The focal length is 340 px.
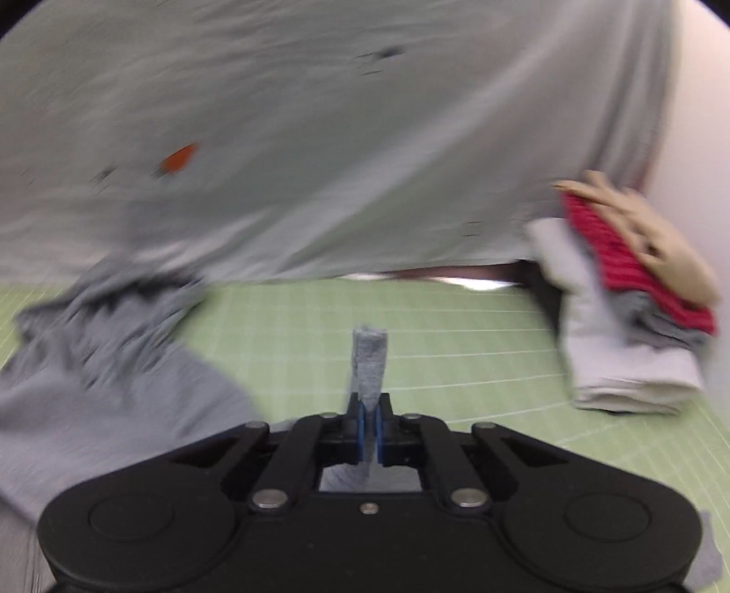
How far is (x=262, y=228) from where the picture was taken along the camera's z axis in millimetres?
444

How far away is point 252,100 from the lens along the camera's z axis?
327mm

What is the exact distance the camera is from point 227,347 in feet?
1.118

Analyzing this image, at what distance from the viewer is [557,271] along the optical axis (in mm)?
423

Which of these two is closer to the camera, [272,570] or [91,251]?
[272,570]

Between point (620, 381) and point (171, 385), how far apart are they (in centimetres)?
46.0

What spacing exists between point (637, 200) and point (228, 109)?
1.835 feet

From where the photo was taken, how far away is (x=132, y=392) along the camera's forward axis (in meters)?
0.247

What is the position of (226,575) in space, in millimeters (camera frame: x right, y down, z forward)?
(-21, 37, 35)

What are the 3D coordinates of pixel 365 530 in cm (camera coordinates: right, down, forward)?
(-0.2, 3.5, 4.9)

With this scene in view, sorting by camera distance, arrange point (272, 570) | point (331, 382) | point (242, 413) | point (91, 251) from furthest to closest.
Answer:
point (91, 251), point (331, 382), point (242, 413), point (272, 570)

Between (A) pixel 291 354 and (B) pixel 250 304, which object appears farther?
(B) pixel 250 304

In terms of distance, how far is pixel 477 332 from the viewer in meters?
0.431

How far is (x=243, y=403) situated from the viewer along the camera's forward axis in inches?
10.82

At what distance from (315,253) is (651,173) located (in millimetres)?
632

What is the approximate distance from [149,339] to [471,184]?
45.5cm

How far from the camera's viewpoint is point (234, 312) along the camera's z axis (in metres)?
0.393

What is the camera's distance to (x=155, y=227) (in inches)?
15.86

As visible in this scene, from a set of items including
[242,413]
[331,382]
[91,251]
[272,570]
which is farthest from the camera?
[91,251]

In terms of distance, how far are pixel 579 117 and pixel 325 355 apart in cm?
50.5

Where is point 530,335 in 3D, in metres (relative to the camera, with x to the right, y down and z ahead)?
(0.220, 0.024, 0.445)

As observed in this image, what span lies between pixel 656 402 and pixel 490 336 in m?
0.250
